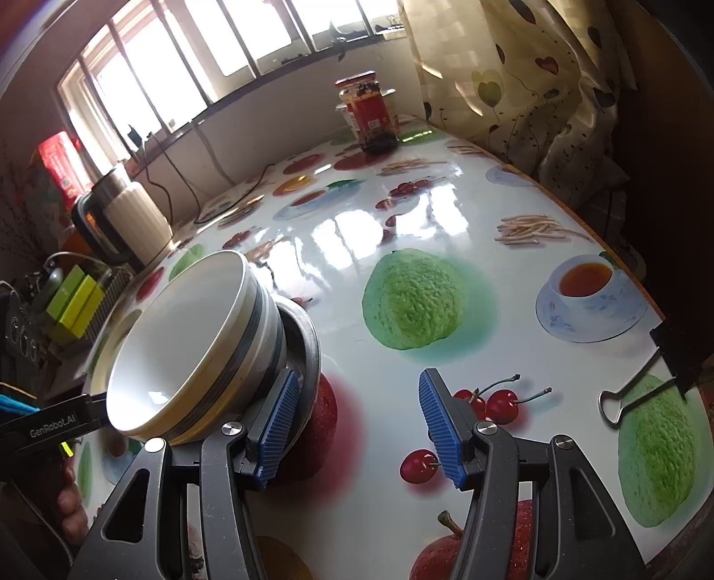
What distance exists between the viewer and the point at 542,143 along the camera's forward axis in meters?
0.348

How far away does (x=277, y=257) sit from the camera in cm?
28.0

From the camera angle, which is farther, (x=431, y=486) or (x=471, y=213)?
(x=471, y=213)

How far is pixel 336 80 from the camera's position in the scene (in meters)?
0.470

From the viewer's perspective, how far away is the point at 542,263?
15.9 centimetres

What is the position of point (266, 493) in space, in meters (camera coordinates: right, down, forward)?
(-0.053, 0.112, 0.126)

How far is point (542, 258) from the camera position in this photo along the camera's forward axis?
16.2 cm

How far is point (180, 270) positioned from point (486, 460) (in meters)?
0.456

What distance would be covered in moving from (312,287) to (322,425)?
116 mm

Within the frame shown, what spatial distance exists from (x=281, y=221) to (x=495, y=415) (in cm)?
31.9

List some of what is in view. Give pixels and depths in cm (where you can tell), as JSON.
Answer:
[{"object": "kettle", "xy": [125, 219]}, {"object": "red-labelled jar", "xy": [373, 116], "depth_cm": 34.1}]

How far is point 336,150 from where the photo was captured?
479 millimetres

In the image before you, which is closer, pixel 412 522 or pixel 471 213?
pixel 412 522

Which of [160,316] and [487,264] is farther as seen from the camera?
[487,264]

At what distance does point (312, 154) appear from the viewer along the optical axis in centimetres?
51.6

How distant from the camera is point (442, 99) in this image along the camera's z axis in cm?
41.5

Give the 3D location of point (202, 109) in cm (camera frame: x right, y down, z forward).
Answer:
(-38.2, -47.8, 47.2)

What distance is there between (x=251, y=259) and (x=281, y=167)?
339mm
